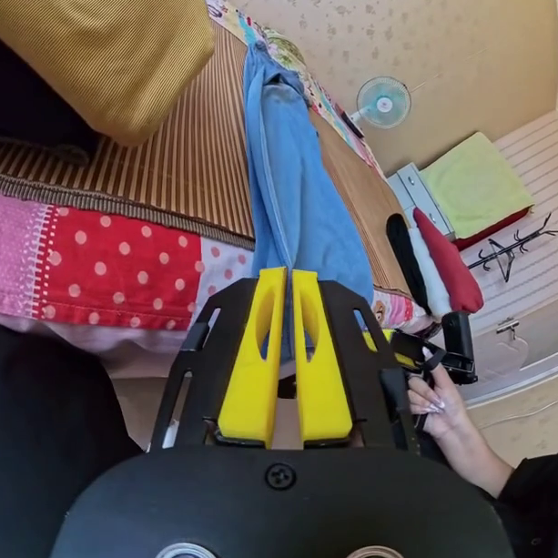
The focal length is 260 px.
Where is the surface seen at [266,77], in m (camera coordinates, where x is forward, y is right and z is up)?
(0.620, -0.044, 0.587)

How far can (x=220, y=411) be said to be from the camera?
0.214ft

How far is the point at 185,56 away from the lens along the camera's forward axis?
0.439ft

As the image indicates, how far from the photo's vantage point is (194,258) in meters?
0.219

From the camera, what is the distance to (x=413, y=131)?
1.865 m

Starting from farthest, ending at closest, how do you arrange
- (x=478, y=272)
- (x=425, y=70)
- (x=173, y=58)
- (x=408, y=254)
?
(x=478, y=272), (x=425, y=70), (x=408, y=254), (x=173, y=58)

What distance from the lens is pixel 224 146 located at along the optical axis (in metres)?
0.323

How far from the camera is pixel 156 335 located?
211 millimetres

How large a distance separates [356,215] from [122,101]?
2.119 ft

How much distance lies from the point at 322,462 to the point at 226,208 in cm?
25.5

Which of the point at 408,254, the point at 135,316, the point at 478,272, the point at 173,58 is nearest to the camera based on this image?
the point at 173,58

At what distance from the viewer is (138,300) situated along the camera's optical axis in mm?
184

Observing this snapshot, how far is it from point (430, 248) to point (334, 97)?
1.409m

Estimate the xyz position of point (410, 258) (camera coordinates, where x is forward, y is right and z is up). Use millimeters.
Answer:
(829, 457, 70)

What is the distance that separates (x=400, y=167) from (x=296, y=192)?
2.445 metres

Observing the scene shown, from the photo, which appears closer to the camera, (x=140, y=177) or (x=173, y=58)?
(x=173, y=58)

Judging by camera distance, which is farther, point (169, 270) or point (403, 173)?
point (403, 173)

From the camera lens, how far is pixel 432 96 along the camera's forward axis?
153.2cm

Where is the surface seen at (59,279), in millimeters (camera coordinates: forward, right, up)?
(138, -148, -1)

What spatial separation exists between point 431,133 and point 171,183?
2.557 metres

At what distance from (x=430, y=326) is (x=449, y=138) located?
6.779 ft

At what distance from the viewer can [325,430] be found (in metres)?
0.061
